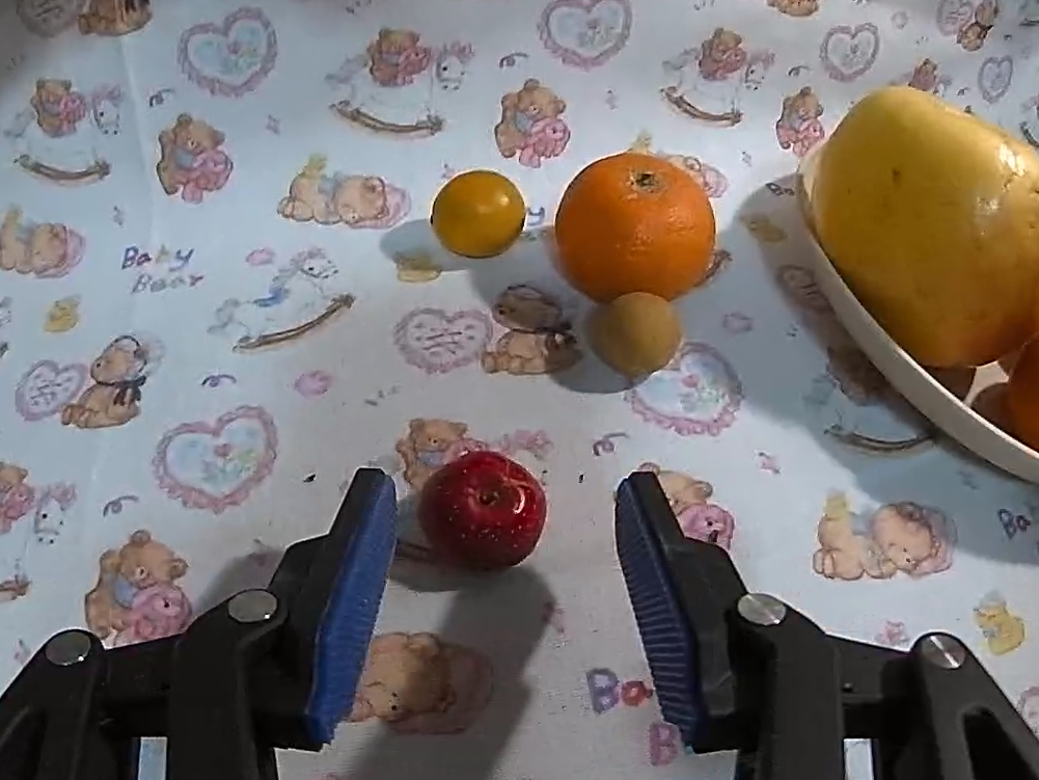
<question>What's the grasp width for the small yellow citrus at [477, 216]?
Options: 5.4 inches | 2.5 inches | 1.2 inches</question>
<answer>1.2 inches</answer>
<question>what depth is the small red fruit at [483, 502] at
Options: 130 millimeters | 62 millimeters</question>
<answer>130 millimeters</answer>
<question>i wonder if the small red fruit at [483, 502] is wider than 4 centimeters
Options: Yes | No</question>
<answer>No</answer>
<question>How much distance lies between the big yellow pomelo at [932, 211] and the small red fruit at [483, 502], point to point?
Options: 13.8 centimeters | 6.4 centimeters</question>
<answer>13.8 centimeters</answer>
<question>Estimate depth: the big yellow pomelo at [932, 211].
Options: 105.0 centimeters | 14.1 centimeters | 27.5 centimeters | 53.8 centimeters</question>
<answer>14.1 centimeters</answer>
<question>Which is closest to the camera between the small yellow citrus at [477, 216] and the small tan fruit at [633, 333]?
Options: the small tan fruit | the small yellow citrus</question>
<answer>the small tan fruit</answer>
